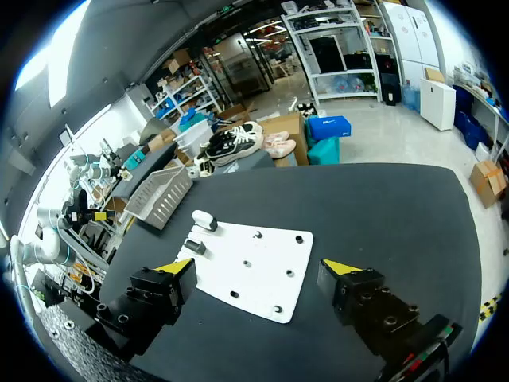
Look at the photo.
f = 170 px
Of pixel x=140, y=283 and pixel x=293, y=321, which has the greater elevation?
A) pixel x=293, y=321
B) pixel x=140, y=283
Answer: B
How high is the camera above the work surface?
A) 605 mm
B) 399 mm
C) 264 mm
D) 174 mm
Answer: C
